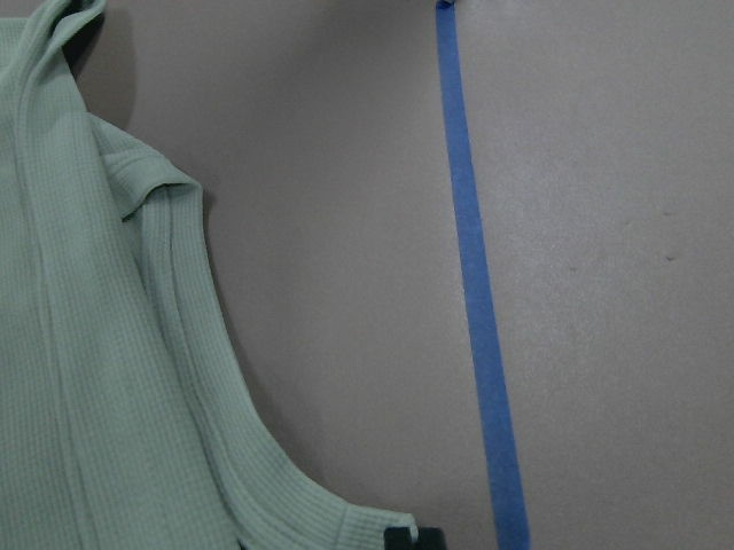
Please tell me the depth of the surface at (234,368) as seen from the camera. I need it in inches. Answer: 7.5 inches
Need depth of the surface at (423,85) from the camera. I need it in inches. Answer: 10.1 inches
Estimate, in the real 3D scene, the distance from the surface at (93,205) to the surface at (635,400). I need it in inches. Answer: 8.7 inches
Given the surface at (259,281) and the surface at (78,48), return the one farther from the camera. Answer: The surface at (78,48)
